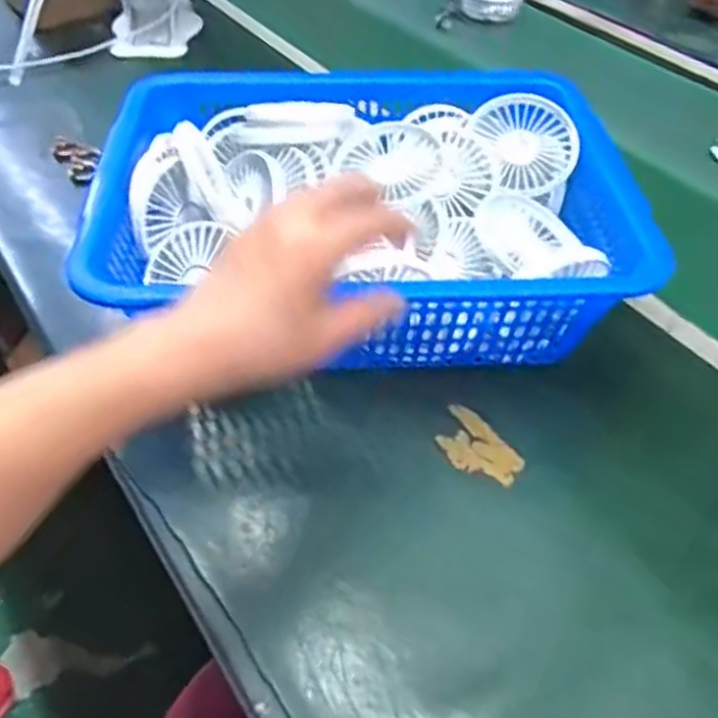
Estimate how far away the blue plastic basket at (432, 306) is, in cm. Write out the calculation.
Endpoints: (68, 253), (673, 253)
Real size ~ 48.1 cm
Size in pixels = 673 - 68 = 605 px
Focal length ~ 700 px
Distance from the camera = focal length * real size / size in pixels = 700 * 48.1 / 605 = 55.7 cm
